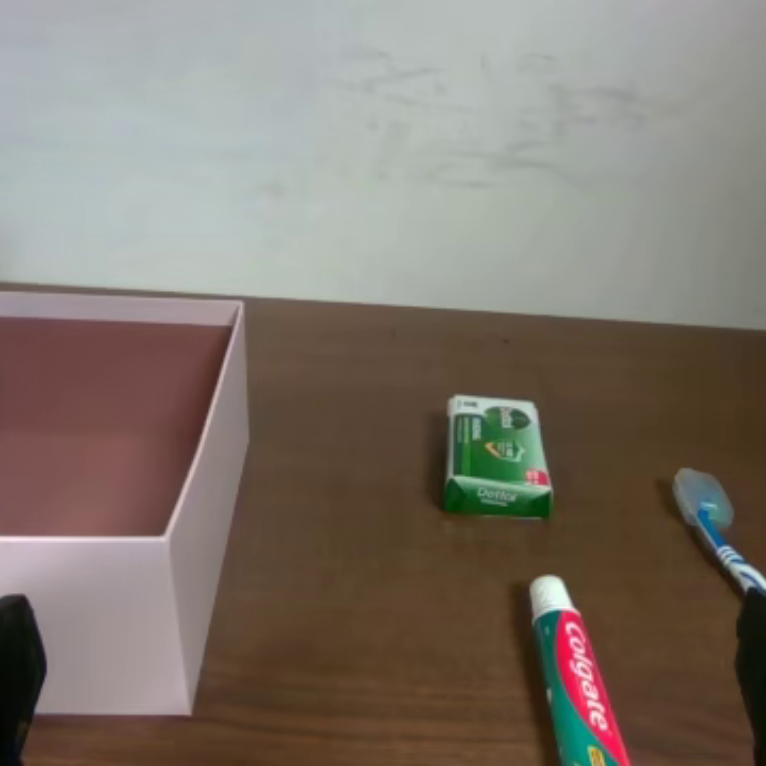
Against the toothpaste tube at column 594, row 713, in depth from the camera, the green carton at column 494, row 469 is farther.
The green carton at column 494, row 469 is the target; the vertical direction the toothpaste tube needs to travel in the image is up.
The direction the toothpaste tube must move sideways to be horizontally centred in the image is left.
